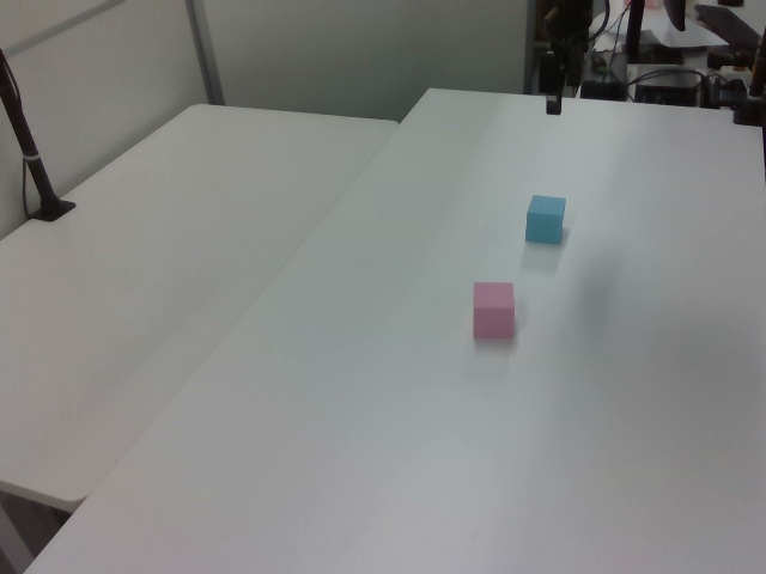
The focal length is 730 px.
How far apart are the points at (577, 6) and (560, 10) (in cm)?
2.3
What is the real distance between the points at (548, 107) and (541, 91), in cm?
3.8
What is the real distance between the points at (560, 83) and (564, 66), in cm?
2.8
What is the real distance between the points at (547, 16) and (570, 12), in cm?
3.2
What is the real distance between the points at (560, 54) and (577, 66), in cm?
10.2
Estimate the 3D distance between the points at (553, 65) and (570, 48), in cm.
5.3
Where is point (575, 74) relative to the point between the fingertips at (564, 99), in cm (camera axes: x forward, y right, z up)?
1.2, 2.0, 4.2
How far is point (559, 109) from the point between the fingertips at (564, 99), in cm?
5.2
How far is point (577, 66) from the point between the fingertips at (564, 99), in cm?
5.6
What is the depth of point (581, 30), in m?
1.021
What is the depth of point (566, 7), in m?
0.996
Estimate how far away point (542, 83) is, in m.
1.047
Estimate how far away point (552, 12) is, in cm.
101.0
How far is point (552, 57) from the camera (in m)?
1.018
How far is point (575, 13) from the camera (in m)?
1.002
